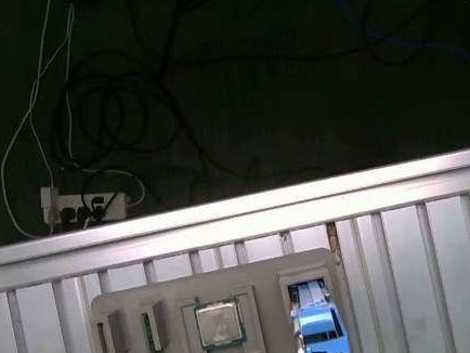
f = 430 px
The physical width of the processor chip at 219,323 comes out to 3.4 centimetres.
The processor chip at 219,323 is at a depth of 34.4 centimetres.
